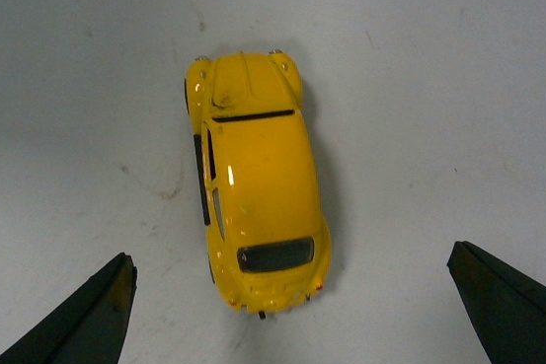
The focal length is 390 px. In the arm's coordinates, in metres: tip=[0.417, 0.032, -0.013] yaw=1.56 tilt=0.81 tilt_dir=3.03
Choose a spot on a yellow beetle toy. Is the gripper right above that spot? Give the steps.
Yellow beetle toy: pixel (257, 184)
Going straight down, the gripper lands at: (258, 262)
Gap right in the image: about -0.001 m
Gap up in the image: about 0.025 m
Image right, in the arm's axes = (cos(yaw), sin(yaw)) = (cos(1.56), sin(1.56)) = (0.011, 1.000)
Image up, in the arm's axes = (-sin(yaw), cos(yaw)) = (-1.000, 0.011)
Move = gap right * image right + gap up * image up = -0.001 * (0.011, 1.000) + 0.025 * (-1.000, 0.011) = (-0.025, -0.001) m
Goal = tip + move = (0.417, 0.032) + (-0.025, -0.001) = (0.392, 0.031) m
Distance to move = sqrt((-0.025)^2 + (-0.001)^2) = 0.025 m
Lined up (within 0.02 m)? 0.025 >= 0.02, so no
